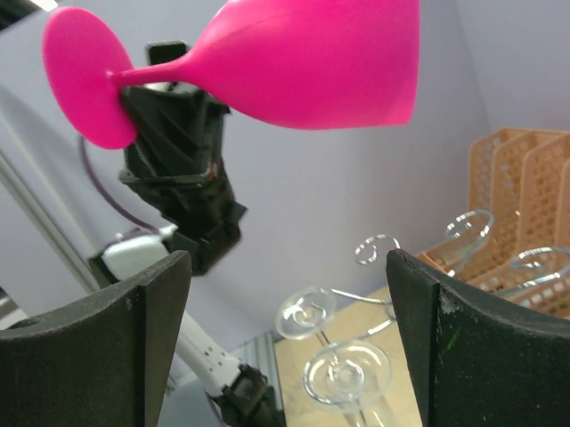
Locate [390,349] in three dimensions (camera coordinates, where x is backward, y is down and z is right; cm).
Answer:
(-71.1, 26.7, 20.3)

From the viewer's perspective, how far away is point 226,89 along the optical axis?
6.68 inches

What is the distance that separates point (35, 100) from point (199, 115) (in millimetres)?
721

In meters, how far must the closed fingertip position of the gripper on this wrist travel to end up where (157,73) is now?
0.122

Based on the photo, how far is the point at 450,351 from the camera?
9.1 cm

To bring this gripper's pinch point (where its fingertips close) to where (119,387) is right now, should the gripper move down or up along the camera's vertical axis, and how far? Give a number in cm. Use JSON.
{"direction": "down", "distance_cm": 2.7}

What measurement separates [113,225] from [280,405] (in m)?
0.578

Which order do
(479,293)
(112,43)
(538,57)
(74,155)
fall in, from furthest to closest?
1. (74,155)
2. (538,57)
3. (112,43)
4. (479,293)

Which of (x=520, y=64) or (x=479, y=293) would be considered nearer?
(x=479, y=293)

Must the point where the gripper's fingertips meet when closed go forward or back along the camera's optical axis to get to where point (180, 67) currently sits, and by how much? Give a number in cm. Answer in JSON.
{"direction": "forward", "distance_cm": 2.7}

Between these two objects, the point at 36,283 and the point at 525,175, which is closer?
the point at 525,175

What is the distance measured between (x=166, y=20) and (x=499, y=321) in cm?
86.2

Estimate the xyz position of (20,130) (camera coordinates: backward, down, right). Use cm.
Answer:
(-79.3, -20.2, -62.2)

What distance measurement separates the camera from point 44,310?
1.011m

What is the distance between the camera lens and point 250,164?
2.724 ft

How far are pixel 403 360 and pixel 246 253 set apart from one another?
44.2 cm

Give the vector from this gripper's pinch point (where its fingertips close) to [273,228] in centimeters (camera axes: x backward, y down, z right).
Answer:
(-73.0, 0.9, -4.2)

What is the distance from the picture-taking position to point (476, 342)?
0.257 ft

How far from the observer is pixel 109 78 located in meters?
0.193

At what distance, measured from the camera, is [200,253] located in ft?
1.266

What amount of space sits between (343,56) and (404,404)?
0.615 m

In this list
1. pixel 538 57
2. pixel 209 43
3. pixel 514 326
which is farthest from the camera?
pixel 538 57

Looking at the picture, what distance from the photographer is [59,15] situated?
16.7 cm

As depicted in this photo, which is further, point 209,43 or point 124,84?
point 124,84

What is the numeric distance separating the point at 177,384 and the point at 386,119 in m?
0.971

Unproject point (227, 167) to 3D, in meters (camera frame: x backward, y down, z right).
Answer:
(-0.827, -0.120, -0.150)

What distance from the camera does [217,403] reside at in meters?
0.603
